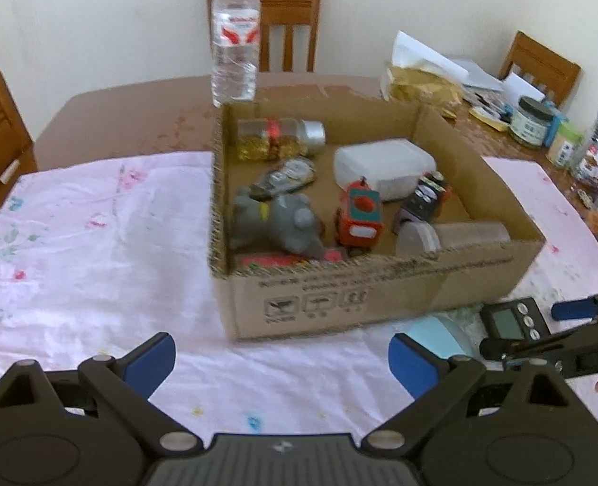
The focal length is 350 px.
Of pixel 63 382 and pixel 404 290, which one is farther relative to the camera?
pixel 404 290

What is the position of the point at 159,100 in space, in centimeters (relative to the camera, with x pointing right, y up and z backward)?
(-22.6, 23.7, -51.7)

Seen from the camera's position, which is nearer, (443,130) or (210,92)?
(443,130)

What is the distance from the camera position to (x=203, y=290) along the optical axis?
270 mm

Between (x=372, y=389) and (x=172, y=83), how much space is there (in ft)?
1.971

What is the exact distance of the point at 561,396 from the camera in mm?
65

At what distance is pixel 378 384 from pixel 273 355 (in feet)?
0.254

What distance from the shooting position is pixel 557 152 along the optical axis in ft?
1.610

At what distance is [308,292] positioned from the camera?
0.212m

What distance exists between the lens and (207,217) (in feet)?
1.072

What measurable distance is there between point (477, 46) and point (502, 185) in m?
1.418

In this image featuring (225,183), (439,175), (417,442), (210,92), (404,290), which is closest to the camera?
(417,442)

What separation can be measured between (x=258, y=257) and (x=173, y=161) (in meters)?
0.193

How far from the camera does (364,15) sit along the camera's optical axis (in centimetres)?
112.1

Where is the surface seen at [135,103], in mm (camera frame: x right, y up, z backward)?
(-271, 237, -514)

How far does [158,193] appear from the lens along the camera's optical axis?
0.344 meters

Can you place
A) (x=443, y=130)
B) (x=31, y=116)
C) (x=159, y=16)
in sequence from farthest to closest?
1. (x=31, y=116)
2. (x=159, y=16)
3. (x=443, y=130)

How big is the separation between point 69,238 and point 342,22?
124.3cm

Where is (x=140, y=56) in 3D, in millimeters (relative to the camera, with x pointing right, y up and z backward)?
(-571, 692, -1069)

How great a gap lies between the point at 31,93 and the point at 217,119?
4.282 ft

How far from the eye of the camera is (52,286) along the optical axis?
253mm

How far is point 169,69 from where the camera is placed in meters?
1.137

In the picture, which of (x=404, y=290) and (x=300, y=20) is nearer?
(x=404, y=290)
